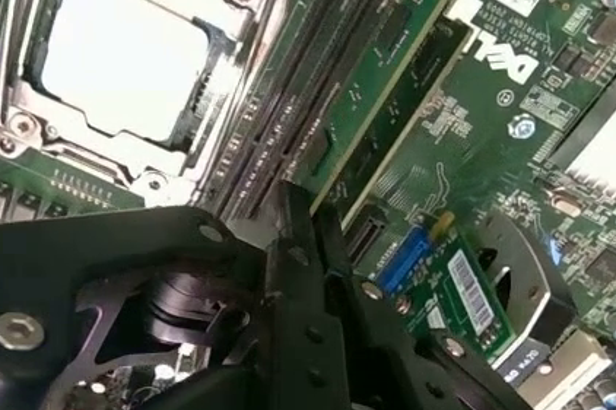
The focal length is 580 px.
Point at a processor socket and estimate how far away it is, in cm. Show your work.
Position in the image: (140, 24)
Endpoints: (3, 30), (255, 74)
Span in pixels = sqrt((255 - 3)^2 + (74 - 30)^2) = 256 px
Real span ≈ 7.7 cm
Distance = focal length * real span / span in pixels = 580 * 7.7 / 256 = 17.4 cm
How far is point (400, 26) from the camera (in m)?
0.163
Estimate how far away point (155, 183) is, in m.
0.198
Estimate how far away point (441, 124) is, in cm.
18.6
